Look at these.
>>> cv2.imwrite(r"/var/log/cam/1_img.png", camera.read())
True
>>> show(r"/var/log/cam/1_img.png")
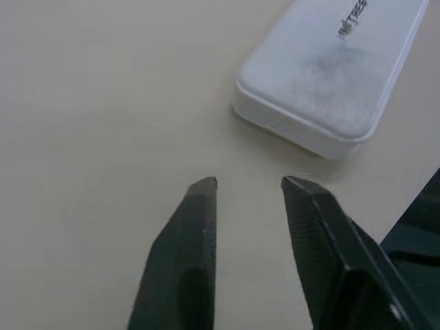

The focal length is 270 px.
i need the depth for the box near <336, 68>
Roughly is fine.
0.17 m

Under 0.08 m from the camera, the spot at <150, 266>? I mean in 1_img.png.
Yes

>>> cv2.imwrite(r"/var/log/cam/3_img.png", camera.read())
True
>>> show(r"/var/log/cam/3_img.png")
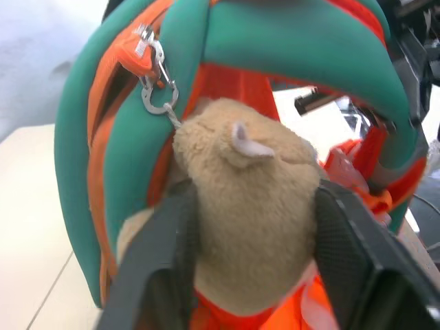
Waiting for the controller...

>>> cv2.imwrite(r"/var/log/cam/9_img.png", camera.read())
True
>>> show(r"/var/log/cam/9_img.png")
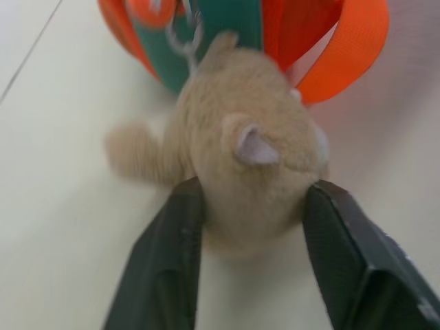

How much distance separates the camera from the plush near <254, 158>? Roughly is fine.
0.08 m

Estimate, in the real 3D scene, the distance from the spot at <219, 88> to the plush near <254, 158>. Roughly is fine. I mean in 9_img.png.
0.03 m

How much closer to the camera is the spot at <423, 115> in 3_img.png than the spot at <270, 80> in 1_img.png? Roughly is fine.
0.03 m

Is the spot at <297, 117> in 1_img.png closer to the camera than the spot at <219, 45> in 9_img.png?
No

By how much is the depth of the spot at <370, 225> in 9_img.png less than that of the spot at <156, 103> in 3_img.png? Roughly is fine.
0.03 m

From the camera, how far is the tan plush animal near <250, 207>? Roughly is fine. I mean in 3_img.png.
0.08 m

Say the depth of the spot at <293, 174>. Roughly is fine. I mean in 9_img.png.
0.08 m

